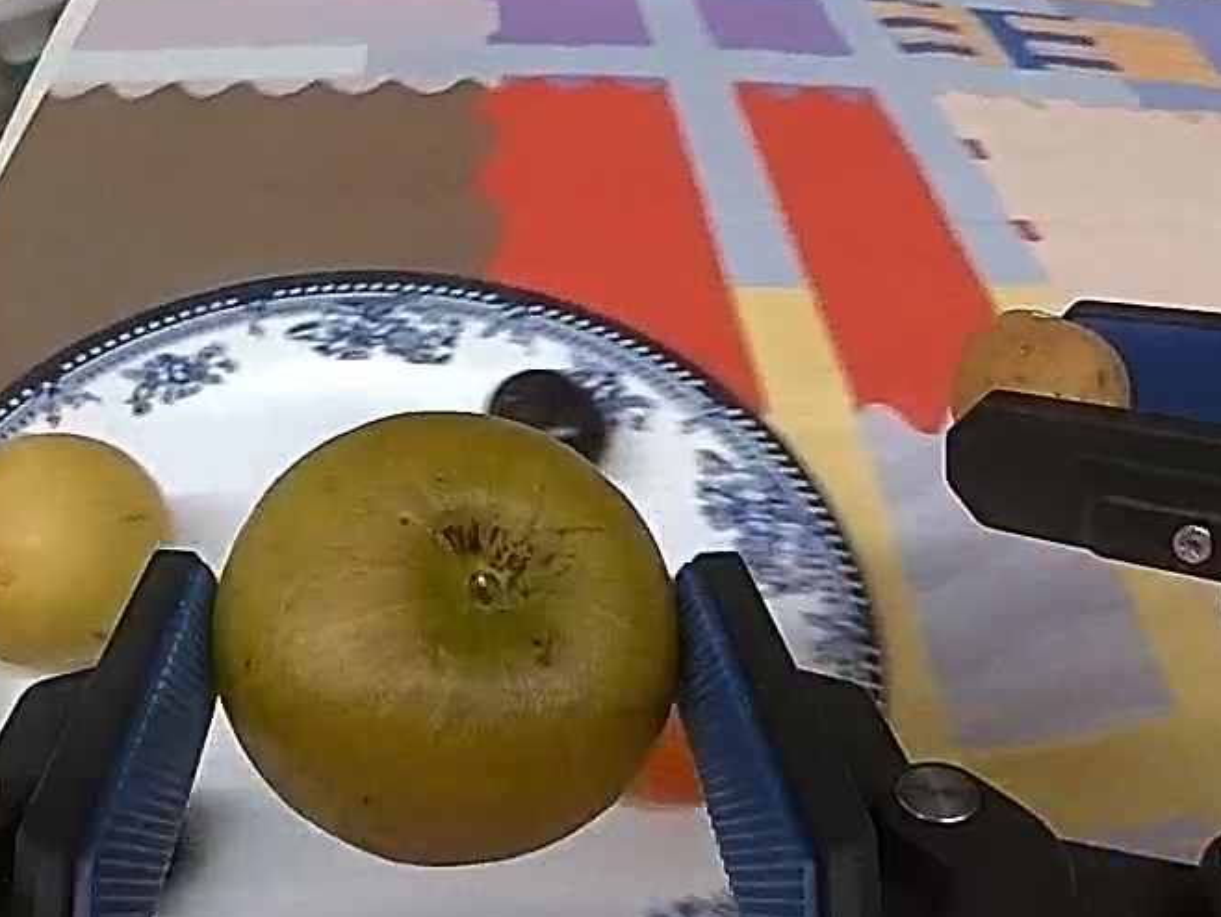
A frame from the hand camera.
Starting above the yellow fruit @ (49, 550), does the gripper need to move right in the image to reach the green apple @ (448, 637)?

yes

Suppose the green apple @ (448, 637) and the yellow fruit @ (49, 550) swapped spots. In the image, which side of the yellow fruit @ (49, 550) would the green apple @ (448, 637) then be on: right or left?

left

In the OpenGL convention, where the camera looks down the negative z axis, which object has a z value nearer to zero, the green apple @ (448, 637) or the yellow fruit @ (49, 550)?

the green apple

